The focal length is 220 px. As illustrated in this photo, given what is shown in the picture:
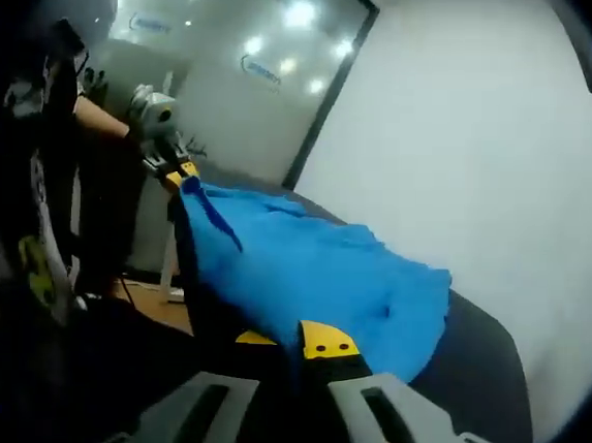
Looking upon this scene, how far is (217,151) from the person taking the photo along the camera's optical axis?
100.2 centimetres

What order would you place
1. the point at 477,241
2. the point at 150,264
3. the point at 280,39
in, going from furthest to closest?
1. the point at 150,264
2. the point at 280,39
3. the point at 477,241

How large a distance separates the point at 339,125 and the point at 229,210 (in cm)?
97.0

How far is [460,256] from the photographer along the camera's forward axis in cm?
54.3

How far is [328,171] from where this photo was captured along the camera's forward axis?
3.546 ft

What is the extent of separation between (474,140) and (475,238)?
0.343 m

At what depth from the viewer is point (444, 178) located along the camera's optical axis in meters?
0.625

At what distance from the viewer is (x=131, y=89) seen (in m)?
0.630

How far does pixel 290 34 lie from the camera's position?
863mm

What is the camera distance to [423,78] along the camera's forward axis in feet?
2.335

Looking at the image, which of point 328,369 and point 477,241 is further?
point 477,241

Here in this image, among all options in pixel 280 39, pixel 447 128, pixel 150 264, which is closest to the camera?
pixel 447 128

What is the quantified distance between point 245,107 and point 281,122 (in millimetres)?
221

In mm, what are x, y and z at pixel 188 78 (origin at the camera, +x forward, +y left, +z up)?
(756, 495, 653)

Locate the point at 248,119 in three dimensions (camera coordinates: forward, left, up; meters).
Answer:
(1.000, 0.241, 0.516)

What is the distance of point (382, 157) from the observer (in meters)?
0.845

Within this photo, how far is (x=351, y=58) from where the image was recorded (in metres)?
1.070

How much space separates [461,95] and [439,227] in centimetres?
55.4

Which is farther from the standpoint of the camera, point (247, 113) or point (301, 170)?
point (301, 170)

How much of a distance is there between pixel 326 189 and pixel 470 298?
806 mm

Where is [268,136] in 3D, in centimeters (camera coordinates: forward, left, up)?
(110.1, 15.0, 45.3)

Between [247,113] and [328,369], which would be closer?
[328,369]

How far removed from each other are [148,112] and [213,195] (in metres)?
0.179
